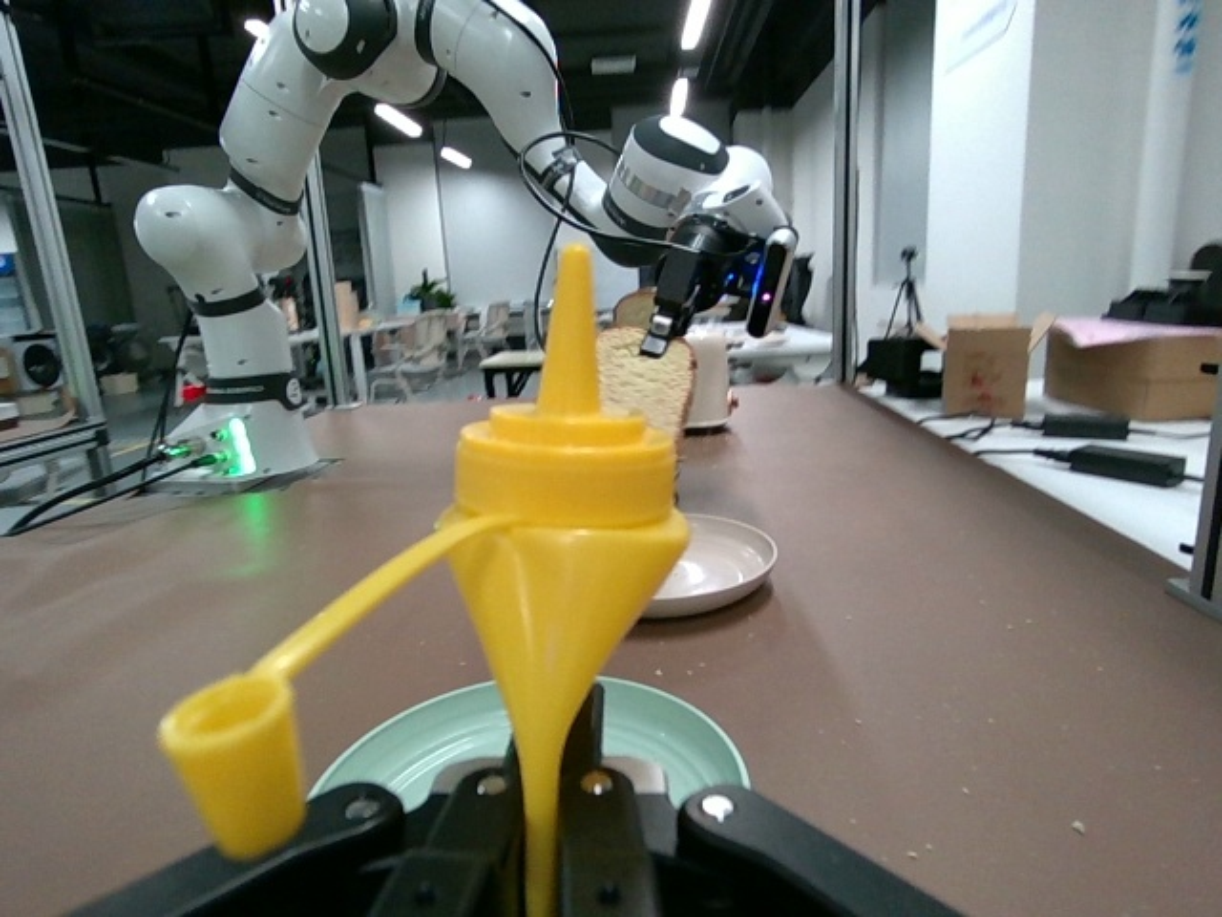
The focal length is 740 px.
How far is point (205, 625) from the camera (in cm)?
57.8
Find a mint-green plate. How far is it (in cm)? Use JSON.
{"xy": [455, 726], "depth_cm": 40.2}
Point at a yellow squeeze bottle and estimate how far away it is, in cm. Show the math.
Location: (558, 583)
Edge pixels: (467, 602), (681, 554)
Size in pixels = √((681 - 467)² + (602 - 554)²) = 219 px
Physical size ≈ 3.6 cm
Distance from the camera = focal length × physical size / size in pixels = 740 × 3.6 / 219 = 12.2 cm
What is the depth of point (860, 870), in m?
0.097
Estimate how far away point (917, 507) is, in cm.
78.4
